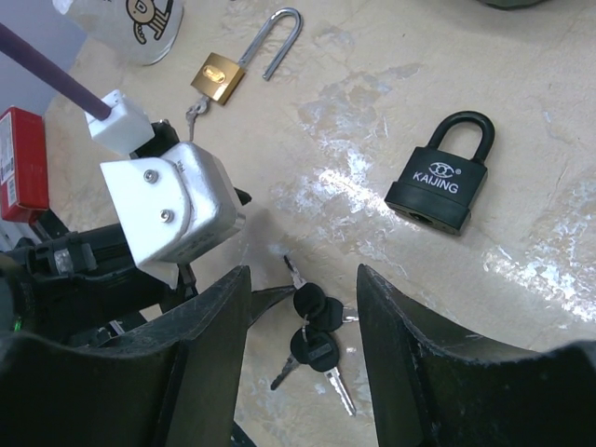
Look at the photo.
If a cord tied at the lens exactly reached the black padlock @ (435,191), would it be too short for the bare steel hook @ (264,34)? -> Yes.
Suppose the bare steel hook @ (264,34) is dragged straight away from the black padlock @ (435,191). Which way does it move in the camera's view, left or right? -> Left.
Which wording, farther from or closer to, turns 'the black padlock @ (435,191) is ___ the lens than the bare steel hook @ (264,34)' into an incorrect statement? -> Farther from.
If columns are counted from the image's left edge, is the black padlock @ (435,191)'s column number minus the key @ (333,314)'s negative or positive? -> Positive.
After mirroring the image left-to-right, which would appear higher, the key @ (333,314) or the black padlock @ (435,191)? -> The black padlock.
From the wrist camera's view, if the gripper slides left, is it moving toward or away from the bare steel hook @ (264,34)? -> Toward.
